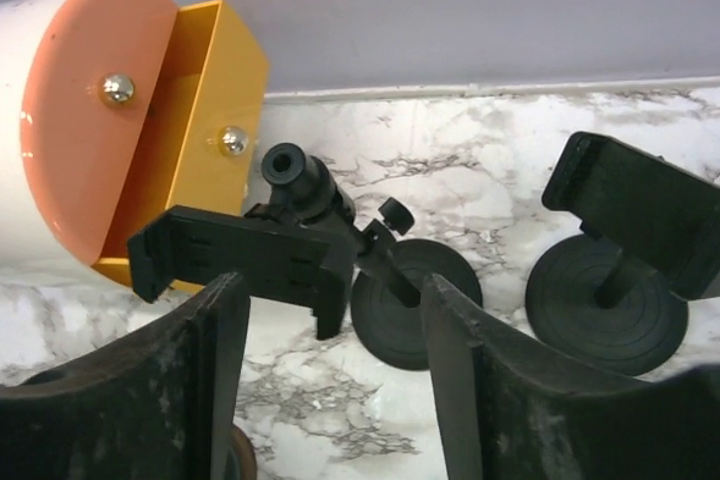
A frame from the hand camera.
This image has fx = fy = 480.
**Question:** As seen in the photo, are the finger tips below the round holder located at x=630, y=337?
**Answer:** no

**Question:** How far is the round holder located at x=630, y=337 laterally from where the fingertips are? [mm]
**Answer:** right 207 millimetres

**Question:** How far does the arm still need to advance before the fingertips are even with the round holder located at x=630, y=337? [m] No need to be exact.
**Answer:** 0.08 metres

